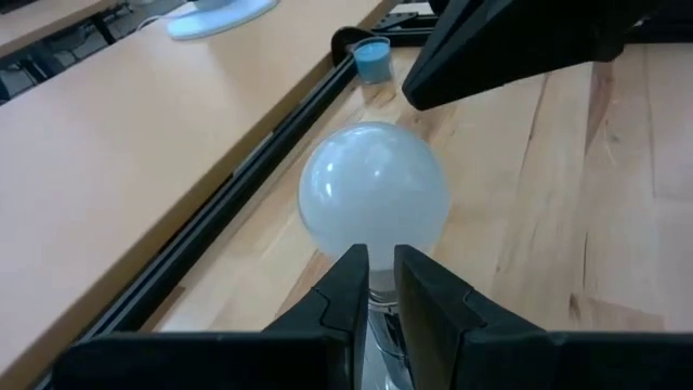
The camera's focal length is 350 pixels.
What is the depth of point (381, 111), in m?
0.424
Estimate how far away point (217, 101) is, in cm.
53.4
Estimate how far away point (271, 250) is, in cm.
30.6
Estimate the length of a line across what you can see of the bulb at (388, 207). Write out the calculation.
Physical span: about 5.7 cm
Edges: (313, 152), (435, 242)
Span in pixels = sqrt((435 - 313)^2 + (242 - 152)^2) = 152 px
